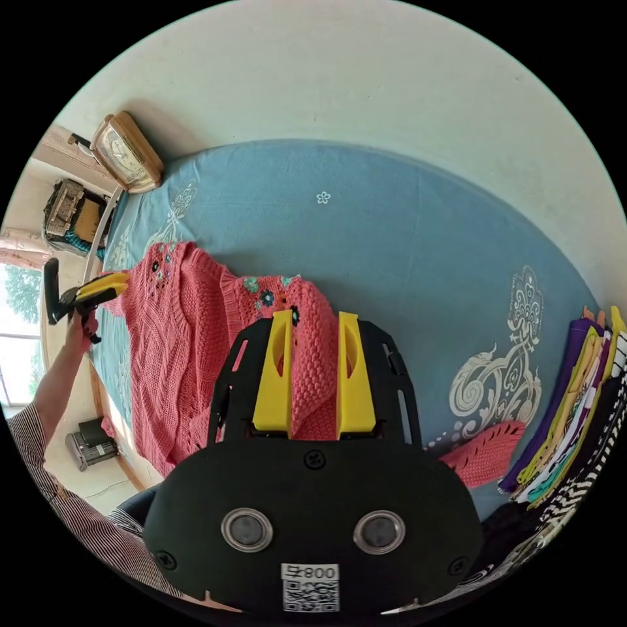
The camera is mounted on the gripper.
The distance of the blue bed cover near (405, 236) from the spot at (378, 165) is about 12.7 cm.
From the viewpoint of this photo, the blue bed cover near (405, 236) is 20.5 cm away.
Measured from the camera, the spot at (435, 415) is 19.5 cm away.
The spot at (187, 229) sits 27.9 cm from the camera.
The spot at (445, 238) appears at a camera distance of 19.4 cm.
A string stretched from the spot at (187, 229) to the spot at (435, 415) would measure 51.8 cm.
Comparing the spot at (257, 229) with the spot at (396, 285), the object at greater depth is the spot at (257, 229).
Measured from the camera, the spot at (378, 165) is 21.0 cm away.
